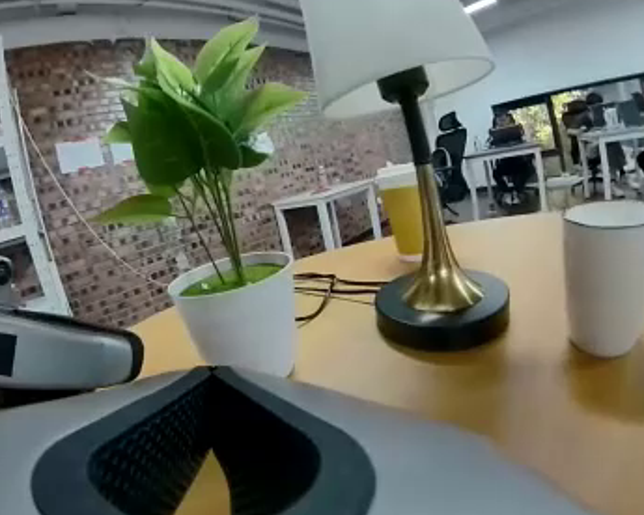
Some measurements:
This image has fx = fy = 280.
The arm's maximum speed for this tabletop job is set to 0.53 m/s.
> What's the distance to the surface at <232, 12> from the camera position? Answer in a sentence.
In this image, the depth of the surface at <232, 12> is roughly 1.91 m.
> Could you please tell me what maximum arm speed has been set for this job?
The maximum arm speed is set to 0.53 m/s.
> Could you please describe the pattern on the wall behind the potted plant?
The wall has a brick pattern in mixed reddish-brown and paler tones.
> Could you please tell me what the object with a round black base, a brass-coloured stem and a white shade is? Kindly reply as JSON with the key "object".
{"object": "table lamp"}
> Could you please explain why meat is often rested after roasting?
Resting lets the juices settle back through the meat, so less is lost when it is carved.
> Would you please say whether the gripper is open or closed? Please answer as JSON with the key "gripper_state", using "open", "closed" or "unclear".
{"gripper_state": "unclear"}
